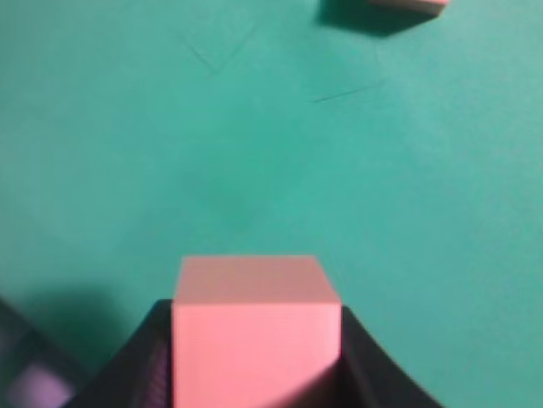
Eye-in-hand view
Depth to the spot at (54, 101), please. Around 0.26 meters
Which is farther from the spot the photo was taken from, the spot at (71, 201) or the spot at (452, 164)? The spot at (71, 201)
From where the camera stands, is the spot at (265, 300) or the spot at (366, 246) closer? The spot at (265, 300)
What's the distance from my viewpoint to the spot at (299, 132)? Around 0.24 meters
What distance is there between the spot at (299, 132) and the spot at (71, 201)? Around 0.12 meters
